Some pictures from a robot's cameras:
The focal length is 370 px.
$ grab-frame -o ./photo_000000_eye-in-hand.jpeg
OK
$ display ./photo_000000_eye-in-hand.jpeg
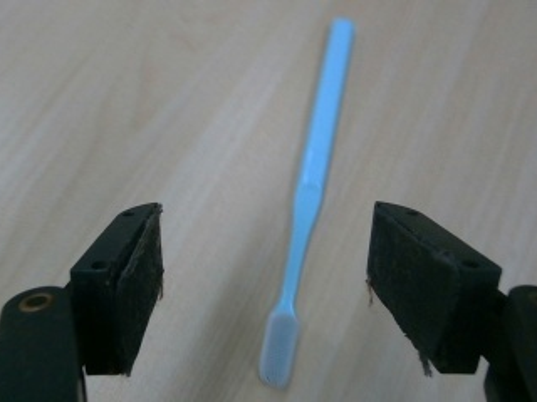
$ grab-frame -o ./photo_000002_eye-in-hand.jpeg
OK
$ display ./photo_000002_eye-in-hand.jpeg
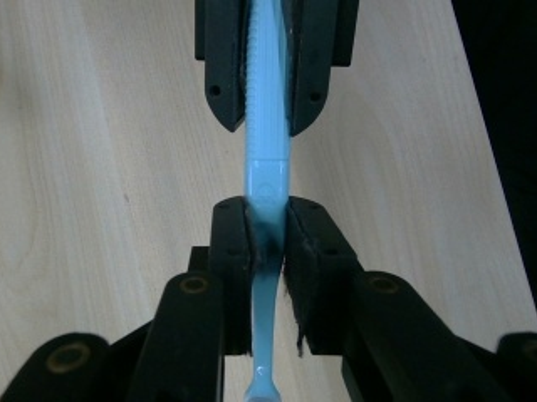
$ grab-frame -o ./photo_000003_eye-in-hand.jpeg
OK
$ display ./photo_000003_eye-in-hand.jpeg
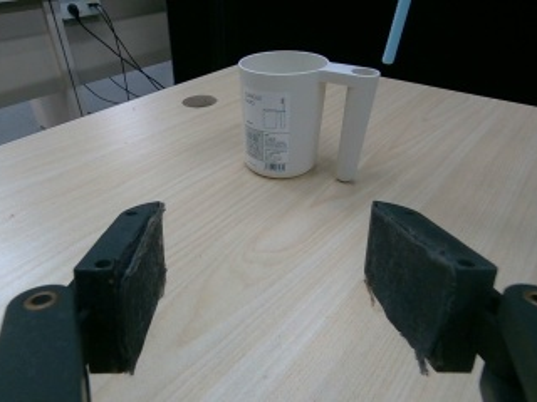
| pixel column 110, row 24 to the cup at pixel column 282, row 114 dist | 149 centimeters. |
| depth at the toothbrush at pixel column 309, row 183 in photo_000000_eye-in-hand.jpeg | 17 centimeters. |
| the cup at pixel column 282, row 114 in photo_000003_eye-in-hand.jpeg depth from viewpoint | 30 centimeters. |
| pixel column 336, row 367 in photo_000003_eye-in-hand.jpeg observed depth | 19 centimeters. |
